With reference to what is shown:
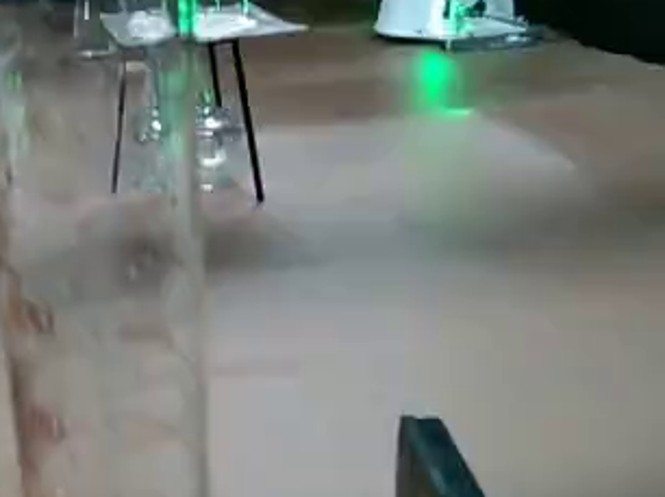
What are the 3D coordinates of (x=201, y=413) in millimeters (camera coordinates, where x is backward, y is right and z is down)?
(-139, -22, 27)

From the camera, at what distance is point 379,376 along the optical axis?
1.416 ft

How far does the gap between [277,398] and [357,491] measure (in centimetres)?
7.1

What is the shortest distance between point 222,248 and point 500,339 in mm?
192

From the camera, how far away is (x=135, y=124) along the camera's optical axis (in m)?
0.109

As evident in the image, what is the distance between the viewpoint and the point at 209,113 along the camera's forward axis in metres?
0.668

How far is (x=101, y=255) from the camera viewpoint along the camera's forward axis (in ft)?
0.380

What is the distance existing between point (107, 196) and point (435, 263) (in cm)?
44.8

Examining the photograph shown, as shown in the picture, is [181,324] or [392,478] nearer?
[181,324]

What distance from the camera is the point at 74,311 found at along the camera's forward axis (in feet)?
0.388

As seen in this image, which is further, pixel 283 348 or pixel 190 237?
pixel 283 348

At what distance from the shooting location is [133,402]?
0.423 ft

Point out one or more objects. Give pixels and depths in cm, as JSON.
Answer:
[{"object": "graduated cylinder", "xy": [92, 252], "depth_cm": 11.5}]

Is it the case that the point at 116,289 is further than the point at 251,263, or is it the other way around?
the point at 251,263

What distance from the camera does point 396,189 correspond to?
67.0cm

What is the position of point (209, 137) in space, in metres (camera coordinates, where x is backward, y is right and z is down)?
(-0.670, -0.099, -0.089)

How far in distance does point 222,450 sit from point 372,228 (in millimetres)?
256

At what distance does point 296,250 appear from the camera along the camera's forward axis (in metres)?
0.564
